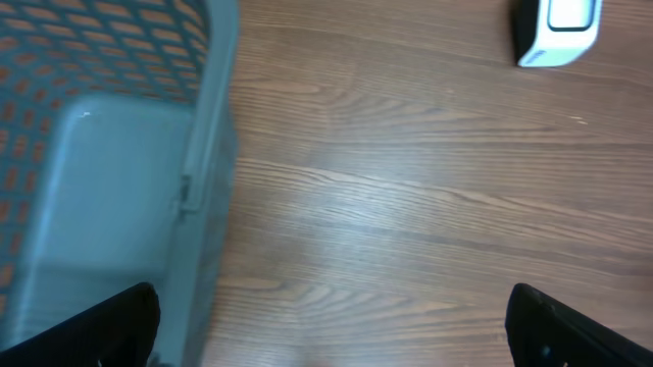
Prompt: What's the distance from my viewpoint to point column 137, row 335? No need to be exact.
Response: approximately 9 centimeters

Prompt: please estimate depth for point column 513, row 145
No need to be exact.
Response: approximately 50 centimeters

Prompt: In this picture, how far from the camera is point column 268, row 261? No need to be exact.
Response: approximately 45 centimeters

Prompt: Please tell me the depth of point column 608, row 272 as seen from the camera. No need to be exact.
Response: approximately 49 centimeters

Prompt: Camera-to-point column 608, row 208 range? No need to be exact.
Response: approximately 50 centimeters

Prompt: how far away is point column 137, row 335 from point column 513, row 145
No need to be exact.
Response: approximately 54 centimeters

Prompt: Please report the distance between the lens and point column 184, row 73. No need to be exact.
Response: approximately 36 centimeters

